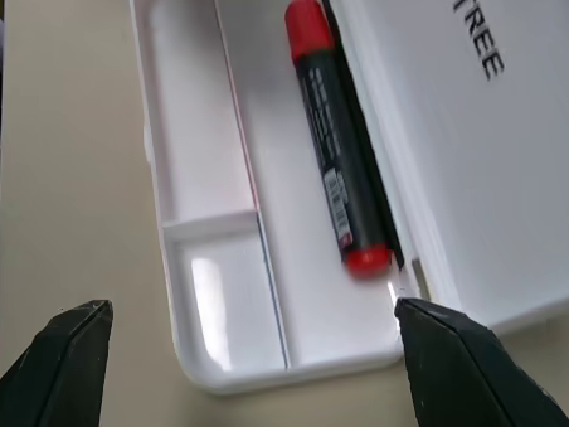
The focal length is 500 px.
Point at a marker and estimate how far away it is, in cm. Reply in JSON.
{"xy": [365, 251], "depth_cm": 17.4}
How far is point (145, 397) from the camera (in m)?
0.179
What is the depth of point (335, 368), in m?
0.170
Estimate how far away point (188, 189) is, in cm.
20.2
